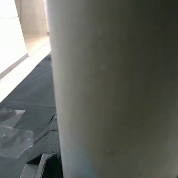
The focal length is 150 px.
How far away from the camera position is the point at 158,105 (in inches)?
1.72

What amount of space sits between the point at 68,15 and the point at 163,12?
0.075 feet

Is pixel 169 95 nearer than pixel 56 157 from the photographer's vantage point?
Yes

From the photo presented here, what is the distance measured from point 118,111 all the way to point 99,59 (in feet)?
0.056

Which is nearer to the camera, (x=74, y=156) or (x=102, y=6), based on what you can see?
(x=102, y=6)

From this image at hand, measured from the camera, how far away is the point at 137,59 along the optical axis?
0.039 meters

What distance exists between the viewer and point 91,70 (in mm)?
43

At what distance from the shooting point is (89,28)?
38 mm

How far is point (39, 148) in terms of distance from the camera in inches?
2.55

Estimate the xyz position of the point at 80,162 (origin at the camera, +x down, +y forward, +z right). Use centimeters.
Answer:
(3.1, 6.4, -0.4)

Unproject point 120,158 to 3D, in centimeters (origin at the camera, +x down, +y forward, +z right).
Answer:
(2.6, 5.7, 1.2)

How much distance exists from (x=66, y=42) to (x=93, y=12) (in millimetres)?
11

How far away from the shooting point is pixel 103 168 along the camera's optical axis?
0.061 m

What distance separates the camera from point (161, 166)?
0.059m

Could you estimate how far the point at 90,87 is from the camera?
45 mm

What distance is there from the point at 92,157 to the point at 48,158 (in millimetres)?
19
